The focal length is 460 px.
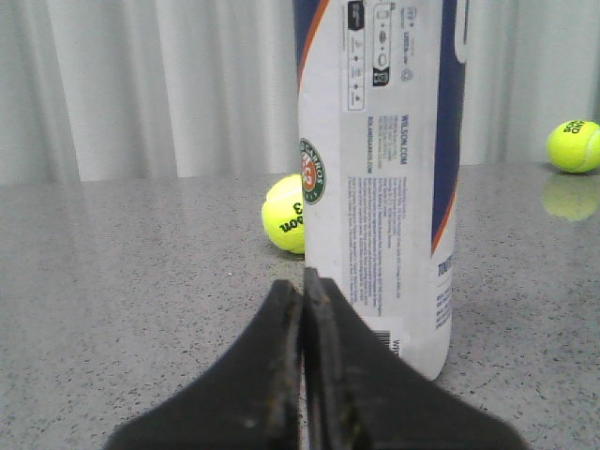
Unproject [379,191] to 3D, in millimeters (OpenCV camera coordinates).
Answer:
(33, -5, 191)

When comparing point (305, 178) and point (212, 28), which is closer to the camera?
point (305, 178)

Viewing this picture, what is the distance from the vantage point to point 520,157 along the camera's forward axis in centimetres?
68.1

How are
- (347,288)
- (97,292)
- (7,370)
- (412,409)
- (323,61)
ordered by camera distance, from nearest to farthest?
(412,409), (323,61), (347,288), (7,370), (97,292)

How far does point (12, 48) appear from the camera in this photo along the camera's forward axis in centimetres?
63.1

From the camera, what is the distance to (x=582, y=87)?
622 millimetres

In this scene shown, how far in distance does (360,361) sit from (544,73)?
26.82 inches

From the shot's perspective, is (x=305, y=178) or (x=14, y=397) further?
(x=14, y=397)

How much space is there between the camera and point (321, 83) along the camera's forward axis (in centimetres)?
18.7

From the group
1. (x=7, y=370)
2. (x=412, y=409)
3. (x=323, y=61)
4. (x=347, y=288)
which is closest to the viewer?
(x=412, y=409)

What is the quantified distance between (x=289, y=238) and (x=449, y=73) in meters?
0.218

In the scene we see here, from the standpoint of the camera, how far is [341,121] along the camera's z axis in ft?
0.612

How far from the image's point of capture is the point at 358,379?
6.9 centimetres

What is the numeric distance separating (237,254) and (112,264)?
4.24 inches

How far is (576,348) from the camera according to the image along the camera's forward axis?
261 mm

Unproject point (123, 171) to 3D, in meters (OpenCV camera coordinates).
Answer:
(-0.262, -0.049, 0.682)

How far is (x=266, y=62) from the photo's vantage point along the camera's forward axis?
0.615 metres

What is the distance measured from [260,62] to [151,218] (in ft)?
0.847

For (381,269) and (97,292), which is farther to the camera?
(97,292)

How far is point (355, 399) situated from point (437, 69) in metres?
0.147

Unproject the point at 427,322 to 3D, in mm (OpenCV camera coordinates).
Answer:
(59, 55, 215)

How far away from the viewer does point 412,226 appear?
19.7 cm
